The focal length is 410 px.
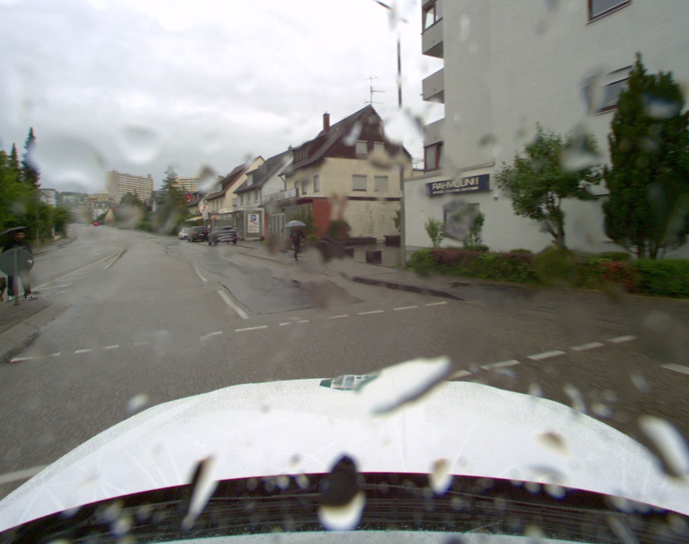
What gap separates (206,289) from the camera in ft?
36.0

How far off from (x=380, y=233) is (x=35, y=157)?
192 feet

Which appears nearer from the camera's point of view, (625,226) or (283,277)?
(625,226)

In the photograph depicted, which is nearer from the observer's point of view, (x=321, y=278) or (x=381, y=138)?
(x=321, y=278)

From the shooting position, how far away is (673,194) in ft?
24.2

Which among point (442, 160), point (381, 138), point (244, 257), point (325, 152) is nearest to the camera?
point (244, 257)

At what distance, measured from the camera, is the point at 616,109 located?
840 cm

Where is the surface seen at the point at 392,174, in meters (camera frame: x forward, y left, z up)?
(32.27, -3.80, 7.71)

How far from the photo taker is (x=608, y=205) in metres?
8.60

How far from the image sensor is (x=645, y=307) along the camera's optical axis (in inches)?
265

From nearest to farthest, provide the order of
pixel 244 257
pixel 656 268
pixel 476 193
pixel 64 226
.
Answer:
pixel 656 268, pixel 476 193, pixel 244 257, pixel 64 226

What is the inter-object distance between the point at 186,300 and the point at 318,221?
700 inches

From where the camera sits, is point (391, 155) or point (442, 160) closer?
point (442, 160)

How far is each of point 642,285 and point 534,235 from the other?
20.6ft

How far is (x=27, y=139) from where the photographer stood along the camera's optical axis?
5854 centimetres

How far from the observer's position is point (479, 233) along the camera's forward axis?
16.3m

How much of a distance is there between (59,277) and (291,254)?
397 inches

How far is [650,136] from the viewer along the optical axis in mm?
7513

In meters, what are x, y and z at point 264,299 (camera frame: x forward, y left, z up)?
(9.10, 1.72, -0.55)

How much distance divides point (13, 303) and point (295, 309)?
6.66 m

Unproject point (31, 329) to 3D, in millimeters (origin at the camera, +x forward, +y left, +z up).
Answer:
(6963, 5130, -912)

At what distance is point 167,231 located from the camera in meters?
75.7

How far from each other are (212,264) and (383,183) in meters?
18.0
